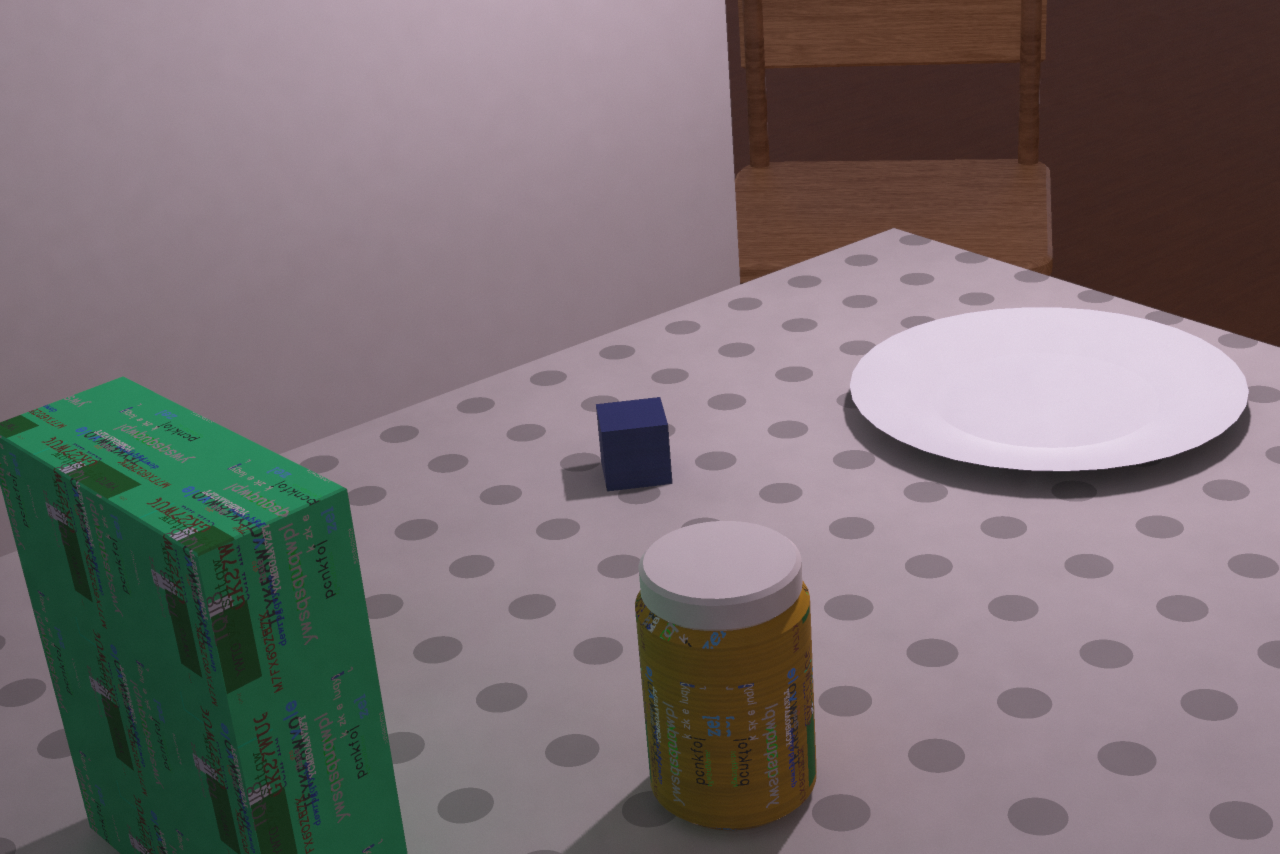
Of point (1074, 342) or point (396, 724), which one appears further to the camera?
point (1074, 342)

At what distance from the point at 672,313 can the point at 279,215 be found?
29.4 centimetres

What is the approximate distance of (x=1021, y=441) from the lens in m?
1.035

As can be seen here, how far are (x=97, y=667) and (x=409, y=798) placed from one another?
6.13 inches

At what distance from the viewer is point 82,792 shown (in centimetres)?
76.8

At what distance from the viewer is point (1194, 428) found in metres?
1.015

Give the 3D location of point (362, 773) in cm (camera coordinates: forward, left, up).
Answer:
(66.6, 10.4, -13.0)

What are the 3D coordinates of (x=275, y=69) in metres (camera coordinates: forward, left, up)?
(1.246, 0.256, 0.251)

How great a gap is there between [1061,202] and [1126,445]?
9.141 feet

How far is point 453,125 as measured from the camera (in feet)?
4.433

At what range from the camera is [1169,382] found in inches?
42.67

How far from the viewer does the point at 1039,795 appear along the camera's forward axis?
2.461ft

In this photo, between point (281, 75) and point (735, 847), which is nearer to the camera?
point (735, 847)

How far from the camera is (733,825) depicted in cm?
73.6

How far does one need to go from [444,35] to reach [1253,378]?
2.063 feet

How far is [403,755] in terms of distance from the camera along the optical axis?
0.809 metres

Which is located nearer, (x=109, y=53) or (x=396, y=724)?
(x=396, y=724)

